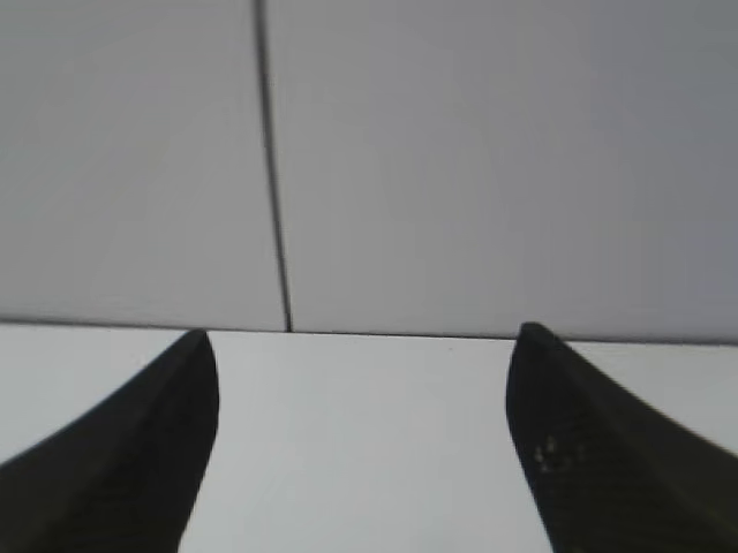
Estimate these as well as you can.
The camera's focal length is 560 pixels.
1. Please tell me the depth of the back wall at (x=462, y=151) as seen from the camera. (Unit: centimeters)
It's about 29.8 centimeters away.
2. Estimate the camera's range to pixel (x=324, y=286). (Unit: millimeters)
It's about 362 millimeters away.
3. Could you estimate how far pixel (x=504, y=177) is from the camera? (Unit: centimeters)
Roughly 30.9 centimeters from the viewpoint.
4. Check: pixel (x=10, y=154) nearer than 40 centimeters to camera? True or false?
true
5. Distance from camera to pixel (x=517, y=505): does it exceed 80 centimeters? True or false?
false
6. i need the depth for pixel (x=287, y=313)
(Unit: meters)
It's roughly 0.386 meters from the lens.
